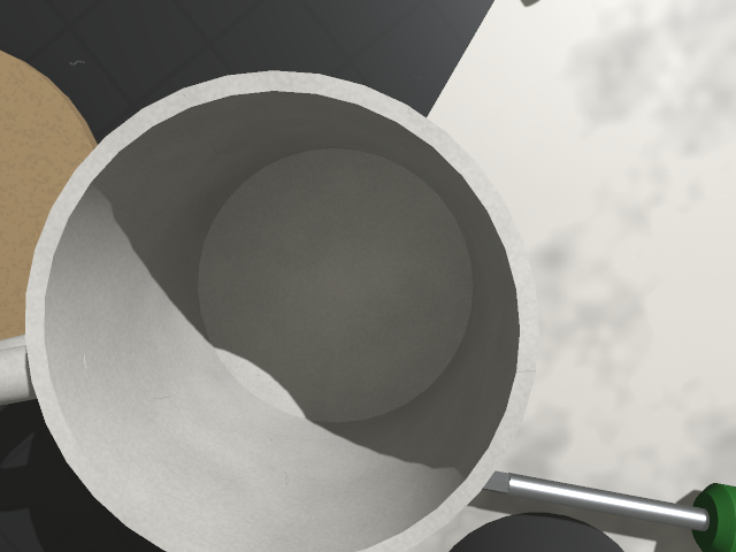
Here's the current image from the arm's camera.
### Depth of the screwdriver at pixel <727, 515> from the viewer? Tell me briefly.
From the lens, the screwdriver at pixel <727, 515> is about 15.5cm away.

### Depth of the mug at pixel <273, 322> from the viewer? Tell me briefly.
From the lens, the mug at pixel <273, 322> is about 17.3cm away.

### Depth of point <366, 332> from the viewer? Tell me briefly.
From the lens, point <366, 332> is about 17.1cm away.

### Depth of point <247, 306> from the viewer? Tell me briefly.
From the lens, point <247, 306> is about 17.3cm away.

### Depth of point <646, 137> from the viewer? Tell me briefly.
From the lens, point <646, 137> is about 16.6cm away.

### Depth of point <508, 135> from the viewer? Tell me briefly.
From the lens, point <508, 135> is about 16.8cm away.

